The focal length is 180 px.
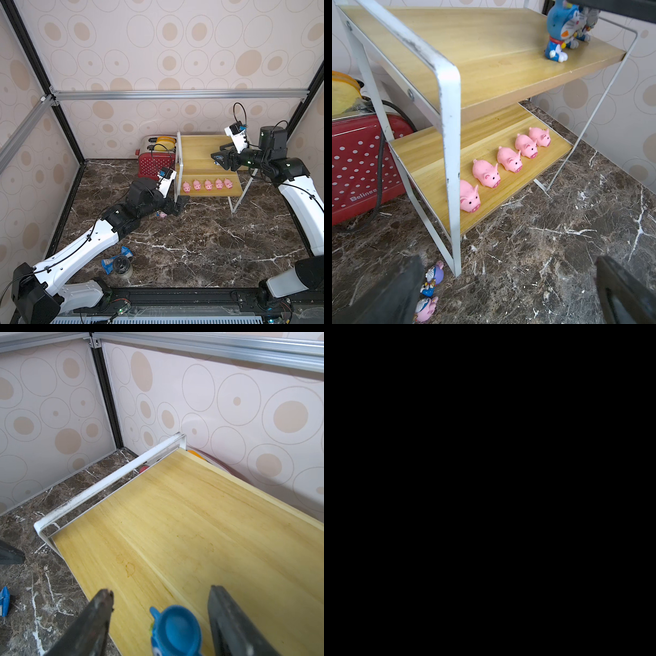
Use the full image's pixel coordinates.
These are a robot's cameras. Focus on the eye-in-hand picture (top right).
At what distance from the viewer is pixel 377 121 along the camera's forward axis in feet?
1.02

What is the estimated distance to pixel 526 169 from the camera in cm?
31.9

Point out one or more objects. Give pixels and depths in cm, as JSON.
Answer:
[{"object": "small cartoon figurines", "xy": [557, 33], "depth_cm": 16.0}]

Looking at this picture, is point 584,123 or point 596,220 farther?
point 584,123

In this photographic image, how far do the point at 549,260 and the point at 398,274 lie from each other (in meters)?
0.37

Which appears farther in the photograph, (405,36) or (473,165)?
(473,165)

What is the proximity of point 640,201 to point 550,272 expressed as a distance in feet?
1.19

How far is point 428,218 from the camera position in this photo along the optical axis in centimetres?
41.4

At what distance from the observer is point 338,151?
29.9cm

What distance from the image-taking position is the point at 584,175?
545mm

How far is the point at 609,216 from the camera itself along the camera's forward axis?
0.46 meters

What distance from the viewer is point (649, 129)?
53.4cm

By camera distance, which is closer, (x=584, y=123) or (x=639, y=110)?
(x=639, y=110)

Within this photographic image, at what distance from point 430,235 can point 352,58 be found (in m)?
0.39

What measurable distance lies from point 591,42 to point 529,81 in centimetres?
18.2

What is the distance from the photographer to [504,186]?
292 mm

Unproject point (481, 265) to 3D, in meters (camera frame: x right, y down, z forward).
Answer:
(-0.023, 0.192, 0.364)

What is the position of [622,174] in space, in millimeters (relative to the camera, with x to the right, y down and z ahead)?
(425, 39, 566)
